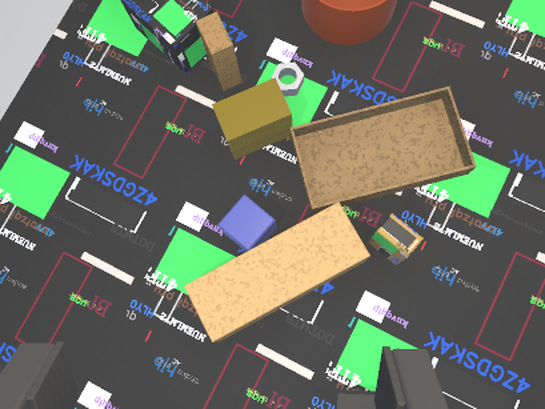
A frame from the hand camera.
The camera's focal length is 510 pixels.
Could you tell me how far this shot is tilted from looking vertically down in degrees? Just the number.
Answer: 14
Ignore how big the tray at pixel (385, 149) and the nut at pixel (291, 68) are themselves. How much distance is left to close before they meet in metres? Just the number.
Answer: 0.037
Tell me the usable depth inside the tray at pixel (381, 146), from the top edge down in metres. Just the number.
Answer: 0.019
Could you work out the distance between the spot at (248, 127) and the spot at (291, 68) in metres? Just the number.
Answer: 0.084
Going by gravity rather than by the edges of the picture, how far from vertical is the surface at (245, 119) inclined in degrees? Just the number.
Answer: 90
